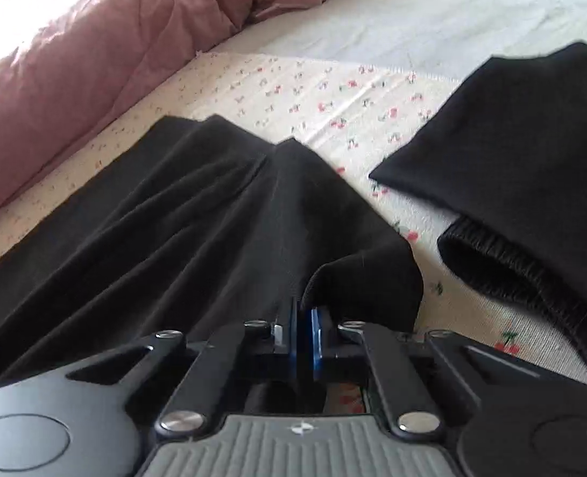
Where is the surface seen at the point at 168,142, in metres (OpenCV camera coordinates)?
(-0.128, -0.097, 0.388)

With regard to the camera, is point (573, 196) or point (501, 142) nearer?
point (573, 196)

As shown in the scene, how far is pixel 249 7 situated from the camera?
0.617 meters

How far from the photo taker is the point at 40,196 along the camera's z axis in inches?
18.18

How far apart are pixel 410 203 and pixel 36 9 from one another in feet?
8.062

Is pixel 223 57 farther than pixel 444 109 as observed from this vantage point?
Yes

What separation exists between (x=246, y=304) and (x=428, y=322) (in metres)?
0.082

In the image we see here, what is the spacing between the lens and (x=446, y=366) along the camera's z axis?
7.6 cm

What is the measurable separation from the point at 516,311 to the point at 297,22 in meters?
0.532

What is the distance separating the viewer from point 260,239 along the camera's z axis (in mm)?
232

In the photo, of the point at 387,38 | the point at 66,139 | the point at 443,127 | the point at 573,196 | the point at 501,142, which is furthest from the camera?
the point at 66,139

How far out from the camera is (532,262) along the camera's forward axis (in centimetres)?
12.8

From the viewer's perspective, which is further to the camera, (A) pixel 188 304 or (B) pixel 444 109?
(B) pixel 444 109

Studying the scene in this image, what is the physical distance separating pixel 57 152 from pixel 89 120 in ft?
0.220

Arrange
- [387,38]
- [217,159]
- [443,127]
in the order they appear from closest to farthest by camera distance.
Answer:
[443,127] < [217,159] < [387,38]

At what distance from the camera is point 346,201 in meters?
0.223

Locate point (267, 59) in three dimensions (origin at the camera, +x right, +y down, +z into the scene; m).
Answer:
(-0.033, -0.218, 0.457)

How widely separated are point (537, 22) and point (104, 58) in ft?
1.887

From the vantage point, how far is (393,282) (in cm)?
15.5

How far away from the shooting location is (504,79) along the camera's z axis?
9.06 inches

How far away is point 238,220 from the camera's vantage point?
0.250 meters

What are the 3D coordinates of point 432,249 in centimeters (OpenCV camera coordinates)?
(6.8, 0.6, 18.9)

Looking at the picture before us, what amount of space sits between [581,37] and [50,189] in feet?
2.097
